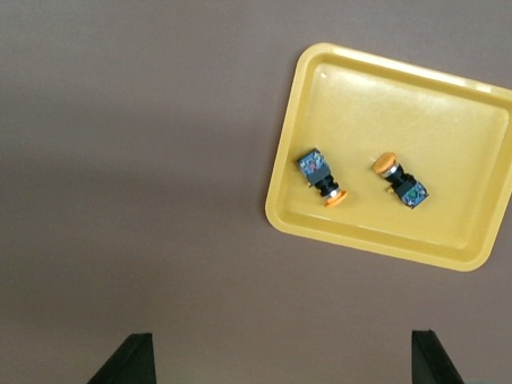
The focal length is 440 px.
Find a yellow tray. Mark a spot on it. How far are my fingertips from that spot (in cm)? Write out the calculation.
Where the fingertips would meet: pixel (283, 339), depth ≈ 16.4 cm
Yellow tray: pixel (457, 131), depth ≈ 62.3 cm
Ahead = object depth - fingertip depth = 62.3 - 16.4 = 45.9 cm
Right of the fingertips ≈ 21.7 cm
Down from the fingertips ≈ -12.8 cm
Distance = √(ahead² + right² + down²) = √(45.9² + 21.7² + (-12.8)²) = 52.4 cm
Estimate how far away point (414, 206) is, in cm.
61.4
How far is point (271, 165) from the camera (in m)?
0.628
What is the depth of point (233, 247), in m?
0.652
